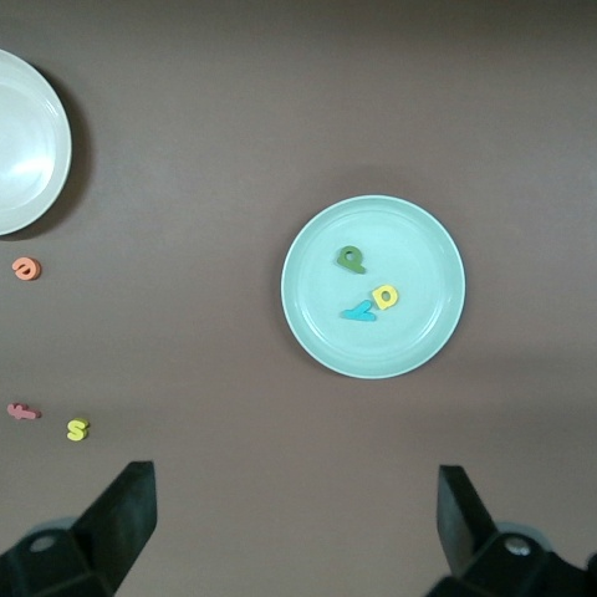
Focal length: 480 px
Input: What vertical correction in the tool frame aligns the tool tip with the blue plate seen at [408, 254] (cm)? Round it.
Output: Up 7 cm
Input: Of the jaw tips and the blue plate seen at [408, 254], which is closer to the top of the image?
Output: The blue plate seen at [408, 254]
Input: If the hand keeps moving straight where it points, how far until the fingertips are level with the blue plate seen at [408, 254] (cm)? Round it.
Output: 38 cm
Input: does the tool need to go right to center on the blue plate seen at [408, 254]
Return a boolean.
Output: True
